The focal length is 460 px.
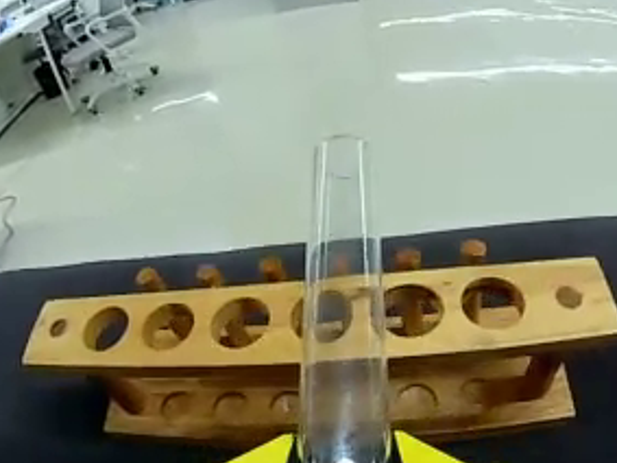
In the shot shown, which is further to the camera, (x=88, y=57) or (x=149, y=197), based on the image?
(x=88, y=57)

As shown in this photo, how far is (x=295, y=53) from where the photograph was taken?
2729mm

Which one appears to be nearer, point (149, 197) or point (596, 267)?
point (596, 267)

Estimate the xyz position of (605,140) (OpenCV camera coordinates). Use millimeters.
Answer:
(1260, -422, 1669)

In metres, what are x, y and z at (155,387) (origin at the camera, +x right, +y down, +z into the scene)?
(-0.082, 0.080, 0.224)

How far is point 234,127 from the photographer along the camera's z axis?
2.15 meters

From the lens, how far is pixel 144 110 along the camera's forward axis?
254.0 cm

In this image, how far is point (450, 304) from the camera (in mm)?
149

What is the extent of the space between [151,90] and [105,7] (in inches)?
27.81

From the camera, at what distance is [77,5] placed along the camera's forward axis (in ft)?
9.49

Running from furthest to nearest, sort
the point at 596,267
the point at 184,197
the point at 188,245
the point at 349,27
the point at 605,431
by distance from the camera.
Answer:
the point at 349,27
the point at 184,197
the point at 188,245
the point at 605,431
the point at 596,267

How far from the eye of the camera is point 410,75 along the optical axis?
228.1cm

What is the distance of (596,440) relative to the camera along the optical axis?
170 mm

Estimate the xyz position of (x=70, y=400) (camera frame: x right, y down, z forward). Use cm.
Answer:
(-14.8, 9.9, 24.2)

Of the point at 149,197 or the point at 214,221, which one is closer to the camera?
the point at 214,221

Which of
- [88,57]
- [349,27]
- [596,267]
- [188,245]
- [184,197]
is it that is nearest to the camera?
[596,267]

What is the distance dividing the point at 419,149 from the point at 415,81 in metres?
0.62

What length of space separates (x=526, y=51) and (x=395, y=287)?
2.76 meters

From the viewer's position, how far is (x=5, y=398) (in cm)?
25.1

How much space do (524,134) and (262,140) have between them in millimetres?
1131

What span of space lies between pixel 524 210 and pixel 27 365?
5.054 feet

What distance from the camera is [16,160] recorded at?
8.327 feet

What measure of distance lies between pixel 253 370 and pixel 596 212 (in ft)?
5.22
